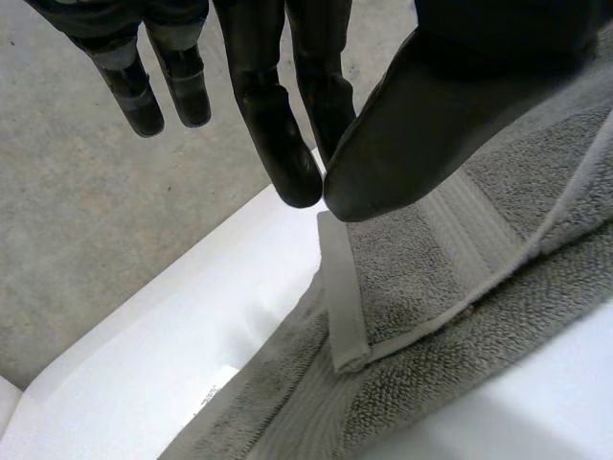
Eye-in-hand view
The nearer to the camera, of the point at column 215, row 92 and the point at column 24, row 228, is the point at column 24, row 228.
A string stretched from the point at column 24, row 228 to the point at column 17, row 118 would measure 155 mm.
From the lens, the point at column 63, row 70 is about 535 mm away.
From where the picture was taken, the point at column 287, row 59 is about 678 mm away.
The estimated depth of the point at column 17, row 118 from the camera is 519 mm.
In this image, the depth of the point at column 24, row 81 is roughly 517 mm.
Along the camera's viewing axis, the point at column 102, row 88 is 558 mm out.
